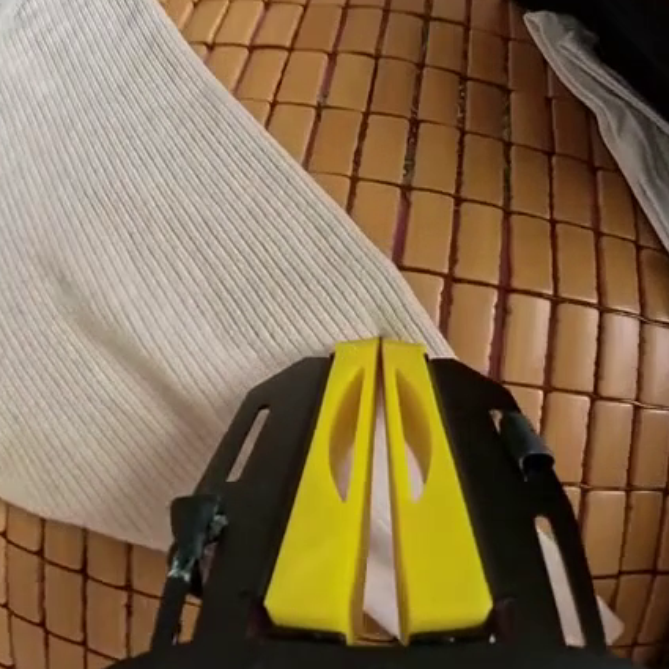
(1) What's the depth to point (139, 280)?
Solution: 8.7 in
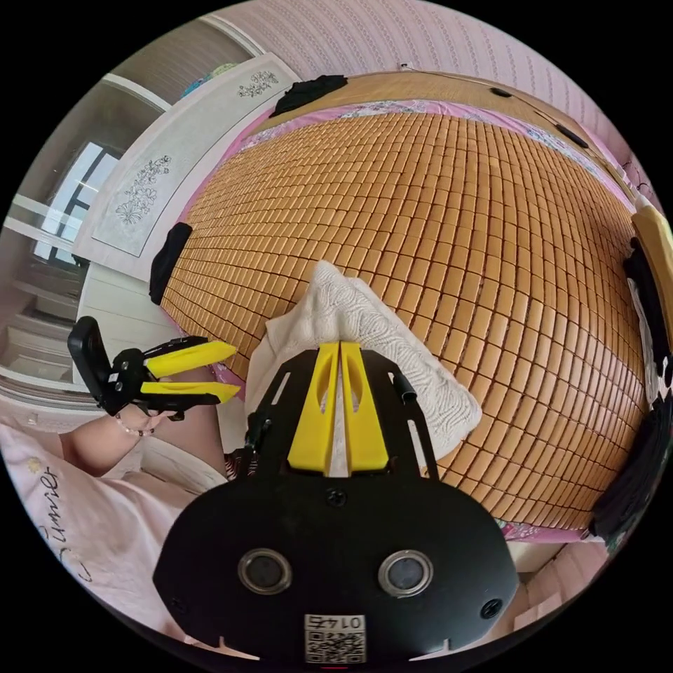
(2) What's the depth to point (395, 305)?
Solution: 10.7 in
